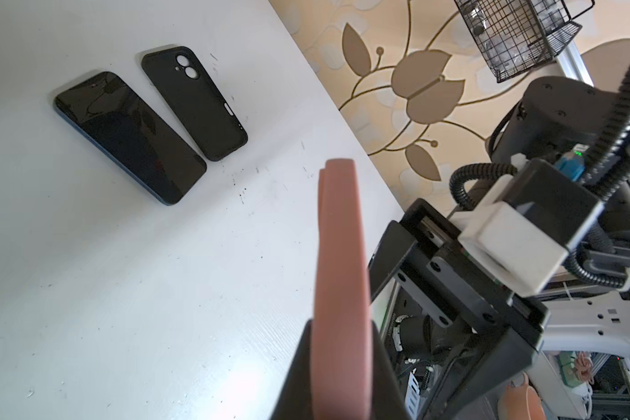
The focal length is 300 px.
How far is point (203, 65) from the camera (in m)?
0.449
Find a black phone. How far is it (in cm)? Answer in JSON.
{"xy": [103, 108], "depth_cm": 32.3}
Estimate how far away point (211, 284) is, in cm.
34.6
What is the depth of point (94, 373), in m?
0.251
